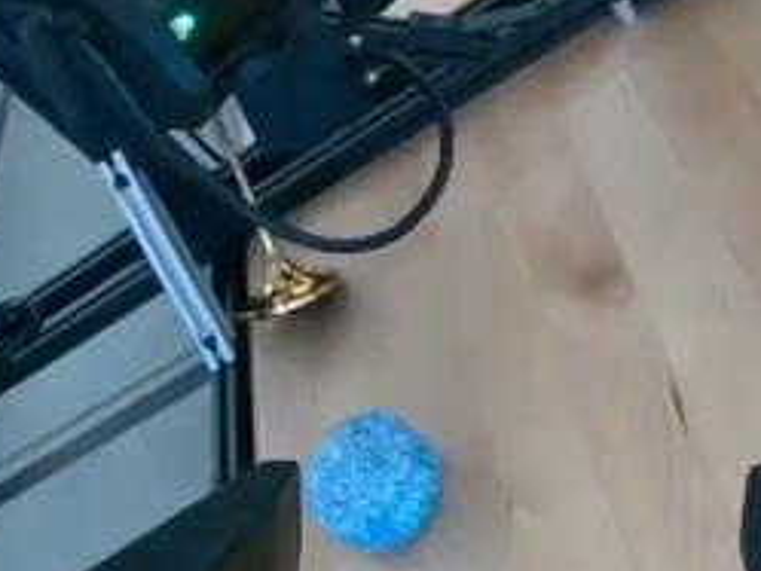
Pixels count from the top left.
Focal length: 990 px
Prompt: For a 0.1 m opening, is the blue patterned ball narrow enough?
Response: Yep.

